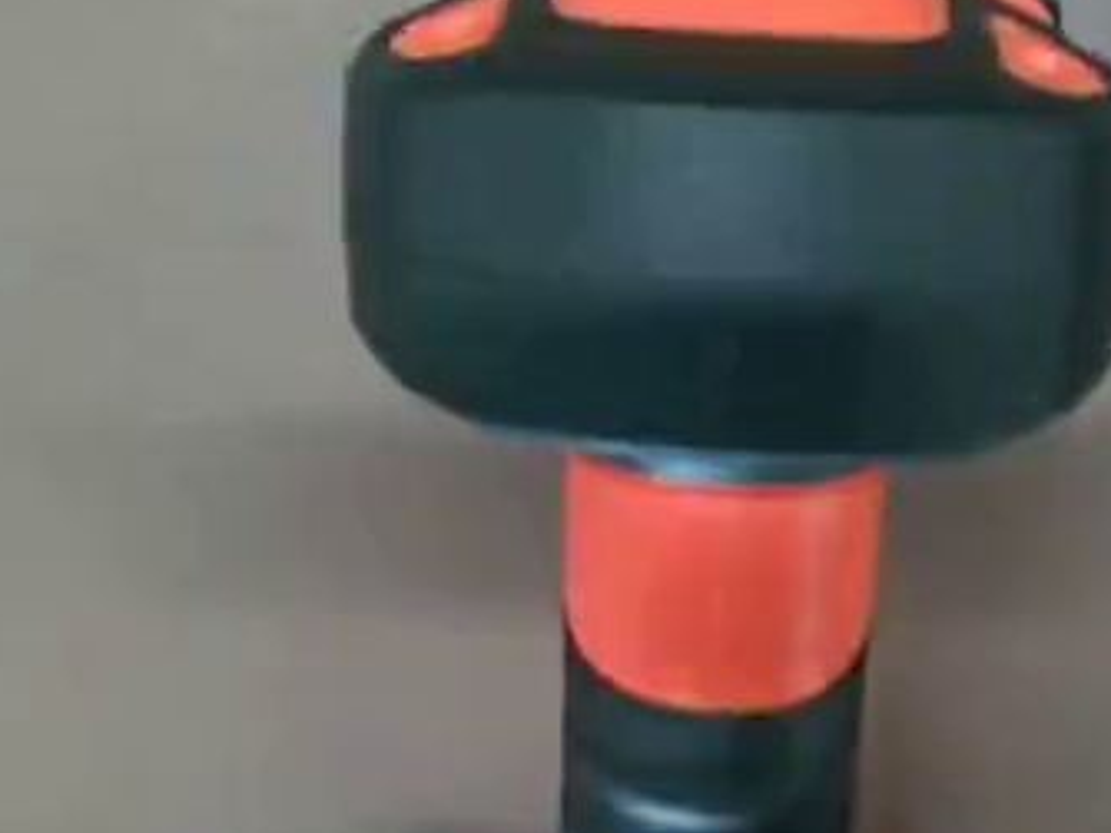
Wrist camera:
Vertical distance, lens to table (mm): 188
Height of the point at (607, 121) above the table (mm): 100
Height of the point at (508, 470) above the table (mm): 0
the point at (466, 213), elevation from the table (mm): 98
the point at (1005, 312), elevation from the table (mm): 97
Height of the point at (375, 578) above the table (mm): 0
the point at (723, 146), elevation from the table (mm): 100
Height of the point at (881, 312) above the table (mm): 99
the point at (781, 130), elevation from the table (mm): 100
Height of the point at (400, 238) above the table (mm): 97
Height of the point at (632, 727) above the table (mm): 82
